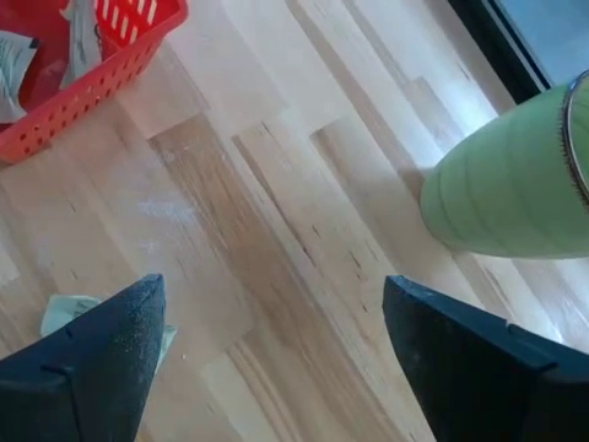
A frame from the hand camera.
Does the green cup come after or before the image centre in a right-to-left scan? before
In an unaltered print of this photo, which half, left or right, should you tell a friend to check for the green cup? right
